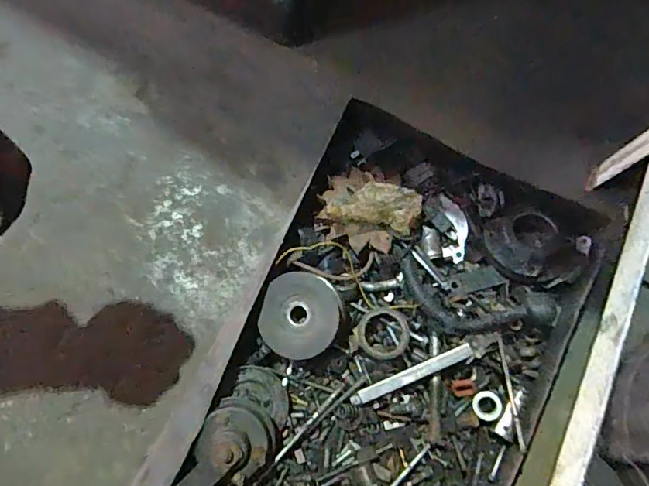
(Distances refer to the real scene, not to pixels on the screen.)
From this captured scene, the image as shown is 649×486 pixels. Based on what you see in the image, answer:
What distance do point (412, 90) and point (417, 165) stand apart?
24.6 centimetres

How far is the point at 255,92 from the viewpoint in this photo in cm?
58.2

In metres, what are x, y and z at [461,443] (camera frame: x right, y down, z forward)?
(0.135, 0.197, 0.464)

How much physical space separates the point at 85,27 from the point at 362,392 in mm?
570

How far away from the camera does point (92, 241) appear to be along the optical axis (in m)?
0.51

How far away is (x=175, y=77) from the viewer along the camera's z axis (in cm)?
58.2

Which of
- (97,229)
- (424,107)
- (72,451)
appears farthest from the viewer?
(424,107)

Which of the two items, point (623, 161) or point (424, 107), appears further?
point (424, 107)

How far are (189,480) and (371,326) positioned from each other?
21.6 cm

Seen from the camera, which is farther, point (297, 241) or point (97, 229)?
point (97, 229)

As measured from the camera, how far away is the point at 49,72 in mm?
581

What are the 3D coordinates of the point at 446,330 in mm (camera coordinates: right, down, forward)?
(119, 86, 462)

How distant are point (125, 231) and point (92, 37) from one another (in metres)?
0.28

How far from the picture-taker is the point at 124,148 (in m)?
0.55

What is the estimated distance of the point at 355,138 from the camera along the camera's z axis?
1.705 feet

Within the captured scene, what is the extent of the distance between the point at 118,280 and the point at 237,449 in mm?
223

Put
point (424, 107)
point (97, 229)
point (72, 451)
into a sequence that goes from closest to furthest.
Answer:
point (72, 451)
point (97, 229)
point (424, 107)

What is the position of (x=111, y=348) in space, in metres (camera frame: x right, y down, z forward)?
(-0.218, 0.108, 0.484)

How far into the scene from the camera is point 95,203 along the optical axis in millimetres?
522

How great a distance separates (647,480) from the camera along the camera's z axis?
1.071ft

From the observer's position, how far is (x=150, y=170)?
21.24 inches

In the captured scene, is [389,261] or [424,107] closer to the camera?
[389,261]

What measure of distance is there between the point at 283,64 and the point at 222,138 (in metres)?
0.13
